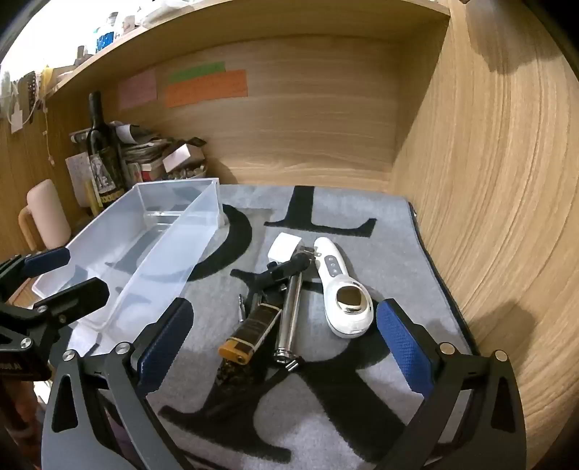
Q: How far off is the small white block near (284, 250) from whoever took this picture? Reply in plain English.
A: About 9.8 inches.
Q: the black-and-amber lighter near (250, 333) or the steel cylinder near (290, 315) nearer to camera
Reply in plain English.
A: Looks like the black-and-amber lighter.
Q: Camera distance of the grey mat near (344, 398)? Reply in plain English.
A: About 5.4 inches.
